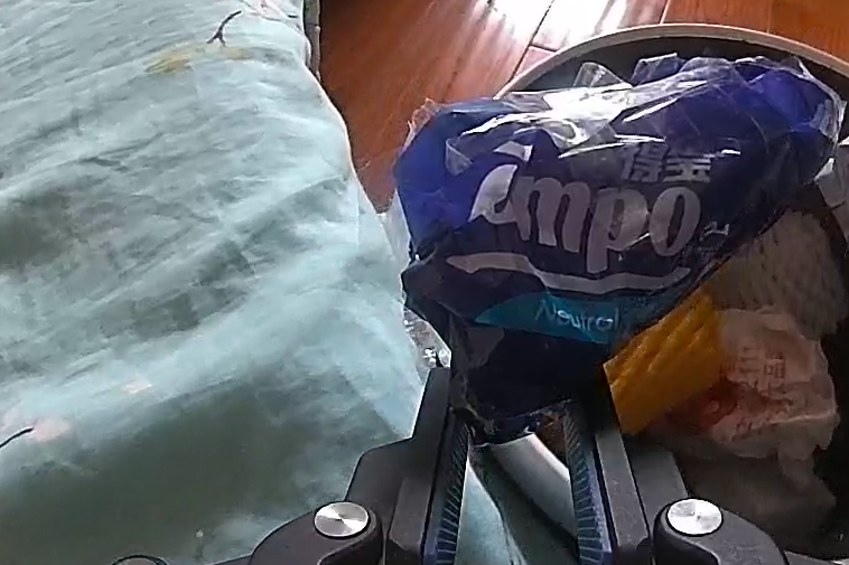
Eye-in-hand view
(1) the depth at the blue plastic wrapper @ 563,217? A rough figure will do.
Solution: It's 10 centimeters away.
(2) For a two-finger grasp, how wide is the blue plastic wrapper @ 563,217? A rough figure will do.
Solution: Roughly 4 centimeters.
